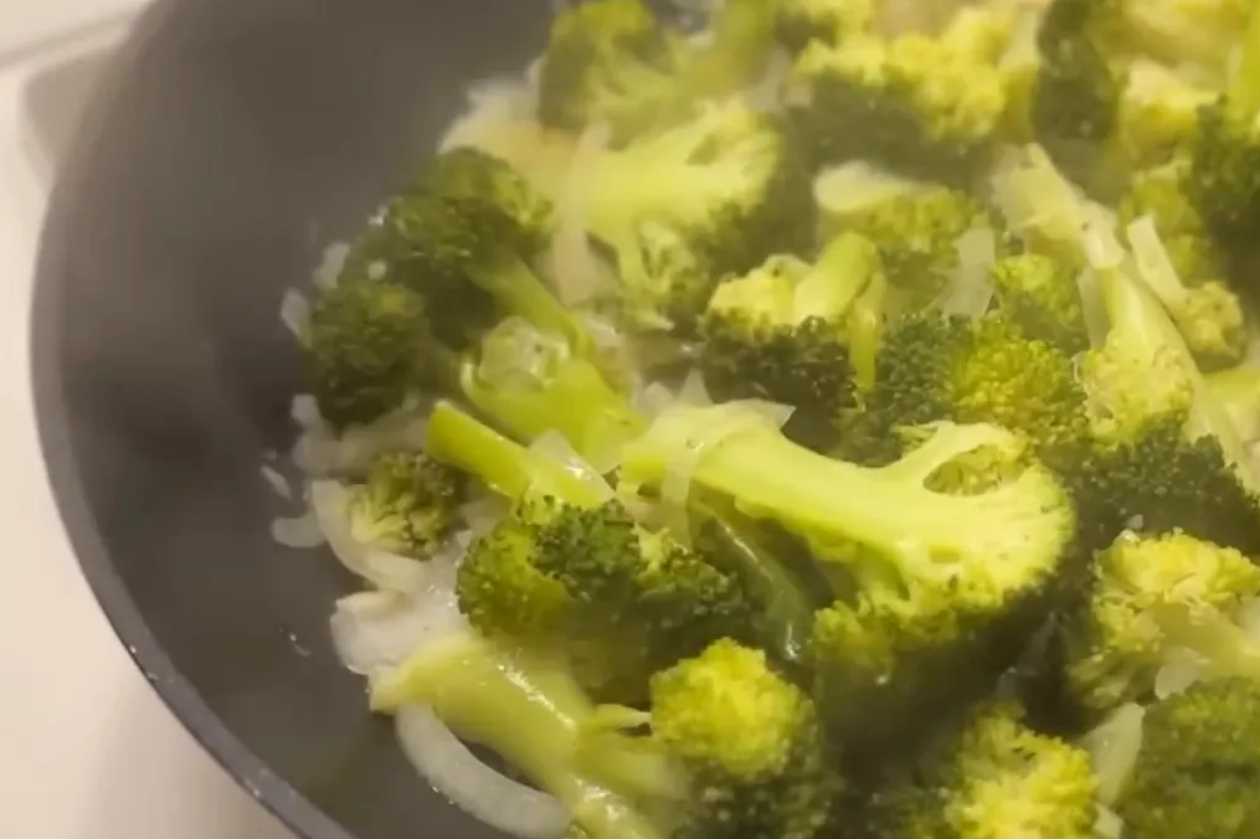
which nearer the broccoli floret @ 652,787 vs point 700,155 ... the broccoli floret @ 652,787
viewer distance to point 164,217 ... 427 millimetres
the broccoli floret @ 652,787 to the sliced onion @ 476,780 dist ... 28 millimetres
point 729,838 camera depth ... 374 millimetres
estimated depth of the sliced onion @ 476,780 ... 399 millimetres
